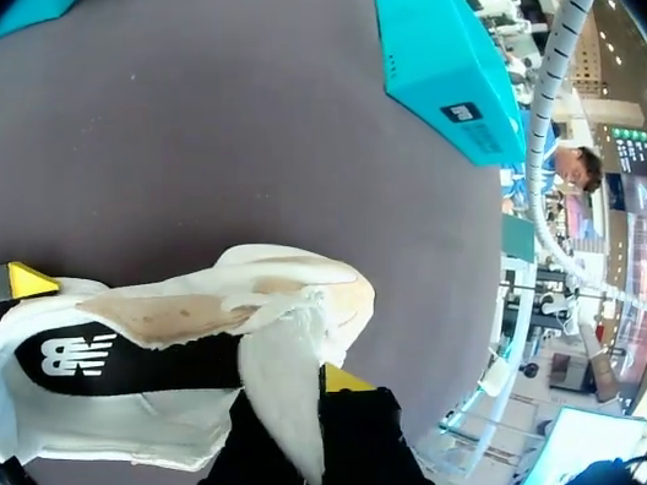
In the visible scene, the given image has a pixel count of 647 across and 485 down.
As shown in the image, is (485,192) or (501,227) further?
(501,227)

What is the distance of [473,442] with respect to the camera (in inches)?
70.85

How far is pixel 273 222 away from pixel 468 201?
0.451 meters

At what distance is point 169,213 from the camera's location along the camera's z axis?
0.160 m

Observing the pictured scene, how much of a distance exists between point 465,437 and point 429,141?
3.101 m

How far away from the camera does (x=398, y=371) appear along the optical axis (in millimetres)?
338

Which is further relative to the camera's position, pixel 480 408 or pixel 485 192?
pixel 480 408

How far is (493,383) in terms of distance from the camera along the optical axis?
114.5cm

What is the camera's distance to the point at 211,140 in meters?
0.177

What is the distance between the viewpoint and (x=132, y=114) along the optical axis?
13.5 centimetres

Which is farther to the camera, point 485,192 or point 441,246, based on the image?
point 485,192

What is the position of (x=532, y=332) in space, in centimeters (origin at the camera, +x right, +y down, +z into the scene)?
(258.6, 101.2, 225.1)

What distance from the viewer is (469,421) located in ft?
7.831

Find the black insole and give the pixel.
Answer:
(146, 363)

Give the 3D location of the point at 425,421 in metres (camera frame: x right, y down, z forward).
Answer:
(0.228, 0.382, 0.428)

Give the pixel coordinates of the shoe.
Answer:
(183, 317)

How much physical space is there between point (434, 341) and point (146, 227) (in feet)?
1.480

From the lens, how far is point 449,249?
16.51 inches

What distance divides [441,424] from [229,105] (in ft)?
11.066
